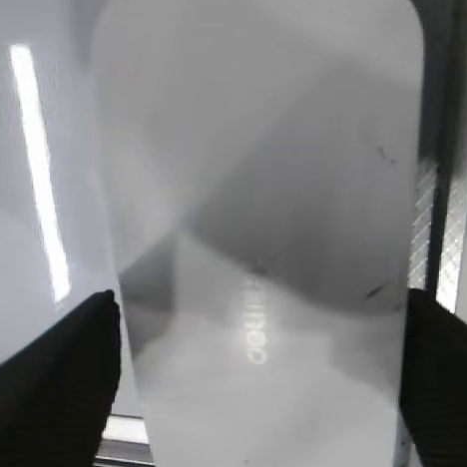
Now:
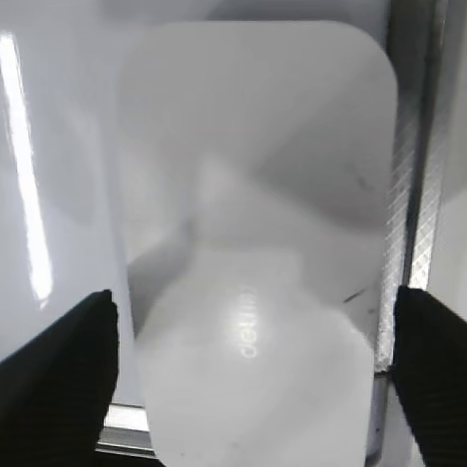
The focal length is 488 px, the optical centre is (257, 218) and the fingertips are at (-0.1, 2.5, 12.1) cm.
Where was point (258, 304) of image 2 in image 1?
[266, 302]
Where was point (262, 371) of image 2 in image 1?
[273, 378]
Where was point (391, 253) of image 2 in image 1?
[418, 242]
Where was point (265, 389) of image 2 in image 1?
[277, 398]
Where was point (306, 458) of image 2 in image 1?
out of view
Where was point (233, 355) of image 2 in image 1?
[239, 361]
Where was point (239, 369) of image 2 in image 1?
[247, 376]
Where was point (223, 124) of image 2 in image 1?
[219, 96]
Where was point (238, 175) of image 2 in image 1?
[238, 156]
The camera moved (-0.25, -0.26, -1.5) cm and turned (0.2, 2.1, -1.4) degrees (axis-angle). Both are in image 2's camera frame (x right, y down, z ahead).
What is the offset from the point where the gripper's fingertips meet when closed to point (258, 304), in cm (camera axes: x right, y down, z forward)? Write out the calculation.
Match in image 1: (266, 302)
Lens distortion: small
Without the rotation = (266, 302) rotated by (-0.2, -2.1, 1.4) degrees = (246, 304)
Disparity in x = 246 − 258 = -12 px
Pixels from centre = 246 − 257 = -11 px
Depth = (focal length × move right − pixels from centre × move ahead) ÷ disparity = (488 × (-0.25) − (-11) × (-1.5)) ÷ (-12) = (-122 − 16.5) ÷ (-12) = -138.5 ÷ (-12) = 11.5 cm
Right of the camera = (x − centre x) × depth ÷ focal length = (258 − 257) × 11.5 ÷ 488 = 0.0 cm
Down from the camera = (y − centre y) × depth ÷ focal length = (304 − 218) × 11.5 ÷ 488 = 2.0 cm
From the fingertips = (right, down, depth) − fingertips = (0.0, 2.0, 11.5) − (-0.1, 2.5, 12.1) = (0.1, -0.5, -0.6) cm
Would closing now pinch that exact spot? yes
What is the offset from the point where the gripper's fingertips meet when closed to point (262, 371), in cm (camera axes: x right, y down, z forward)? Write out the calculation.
Match in image 1: (273, 378)
Lens distortion: small
Without the rotation = (273, 378) rotated by (-0.2, -2.1, 1.4) degrees = (251, 380)
Disparity in x = 251 − 262 = -11 px
Pixels from centre = 251 − 257 = -6 px
Depth = (focal length × move right − pixels from centre × move ahead) ÷ disparity = (488 × (-0.25) − (-6) × (-1.5)) ÷ (-11) = (-122 − 9) ÷ (-11) = -131 ÷ (-11) = 11.9 cm
Right of the camera = (x − centre x) × depth ÷ focal length = (262 − 257) × 11.9 ÷ 488 = 0.1 cm
Down from the camera = (y − centre y) × depth ÷ focal length = (371 − 218) × 11.9 ÷ 488 = 3.7 cm
From the fingertips = (right, down, depth) − fingertips = (0.1, 3.7, 11.9) − (-0.1, 2.5, 12.1) = (0.2, 1.2, -0.2) cm
Would closing now pinch that exact spot? yes
